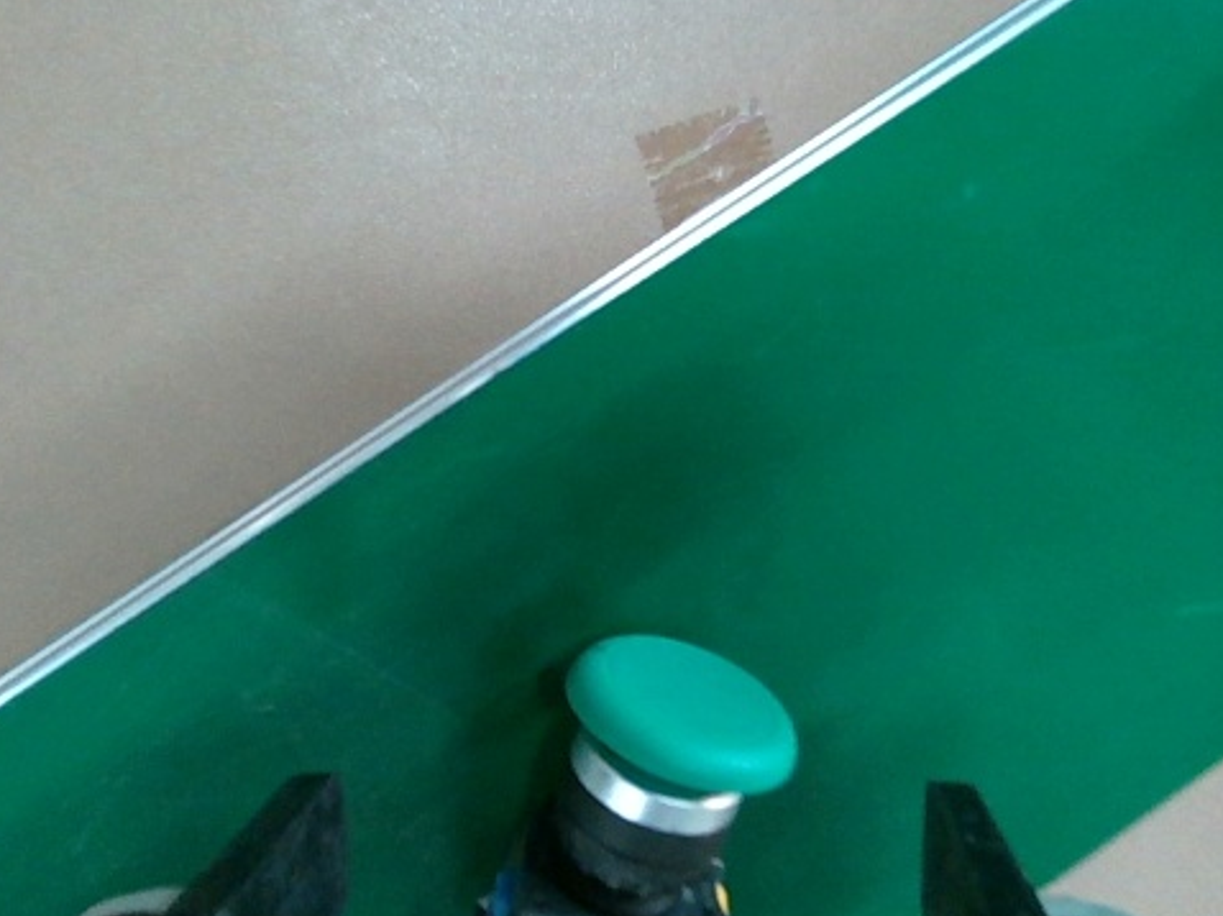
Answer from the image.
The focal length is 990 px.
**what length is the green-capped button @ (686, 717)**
I'd guess 3.8 centimetres.

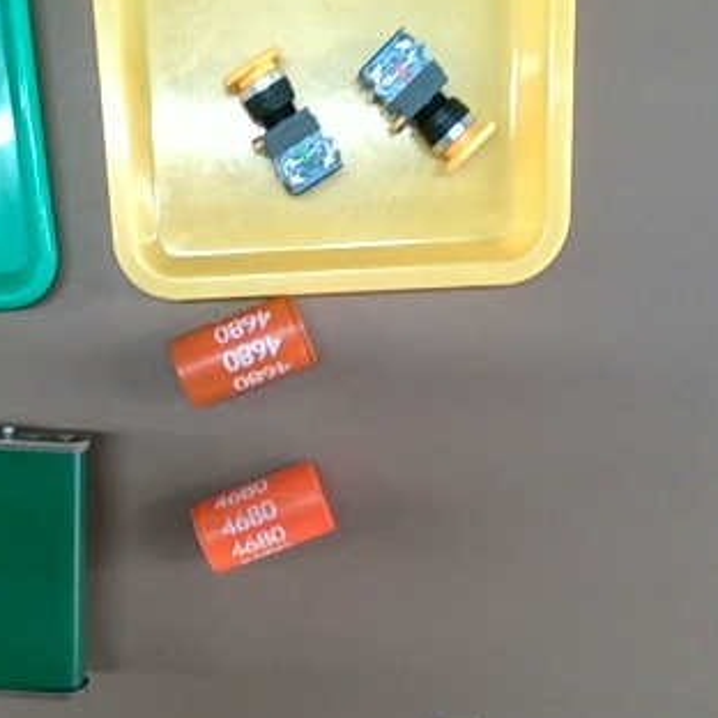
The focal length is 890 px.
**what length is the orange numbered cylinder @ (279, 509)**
I'd guess 8.2 centimetres.

